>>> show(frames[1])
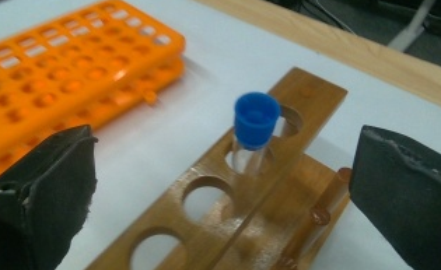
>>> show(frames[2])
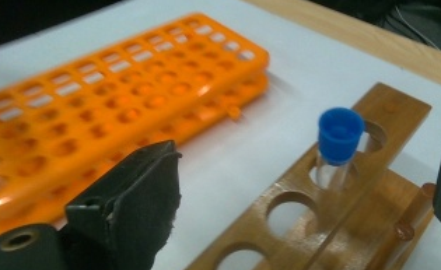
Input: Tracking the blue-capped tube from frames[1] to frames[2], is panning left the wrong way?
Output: Yes
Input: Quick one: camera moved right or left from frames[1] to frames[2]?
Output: Left
